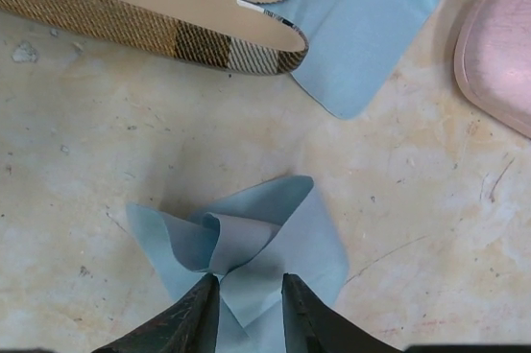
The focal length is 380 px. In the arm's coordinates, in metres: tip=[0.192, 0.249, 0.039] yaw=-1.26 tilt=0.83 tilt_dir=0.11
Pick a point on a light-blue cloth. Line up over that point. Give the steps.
Light-blue cloth: at (269, 230)
Going straight down, the gripper lands at: (252, 280)
Error right in the picture ≈ 0.005 m
Error up in the picture ≈ 0.020 m
Picture right, in the arm's axes = (cos(yaw), sin(yaw)) = (cos(-1.26), sin(-1.26)) = (0.306, -0.952)
Picture up, in the arm's axes = (-sin(yaw), cos(yaw)) = (0.952, 0.306)
Move = error right × picture right + error up × picture up = 0.005 × (0.306, -0.952) + 0.020 × (0.952, 0.306) = (0.021, 0.001) m
Target = tip + move = (0.192, 0.249) + (0.021, 0.001) = (0.213, 0.250) m
Distance to move = √(0.021² + 0.001²) = 0.021 m
Lined up already (within 0.02 m)? 0.021 ≥ 0.02, so no
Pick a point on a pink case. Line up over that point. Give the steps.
Pink case: at (513, 48)
Going straight down, the gripper lands at: (252, 280)
Error right in the picture ≈ 0.114 m
Error up in the picture ≈ 0.099 m
Picture right, in the arm's axes = (cos(yaw), sin(yaw)) = (cos(-1.26), sin(-1.26)) = (0.306, -0.952)
Picture up, in the arm's axes = (-sin(yaw), cos(yaw)) = (0.952, 0.306)
Move = error right × picture right + error up × picture up = 0.114 × (0.306, -0.952) + 0.099 × (0.952, 0.306) = (0.129, -0.078) m
Target = tip + move = (0.192, 0.249) + (0.129, -0.078) = (0.321, 0.171) m
Distance to move = √(0.129² + (-0.078)²) = 0.151 m
Lined up already (within 0.02 m)? 0.151 ≥ 0.02, so no
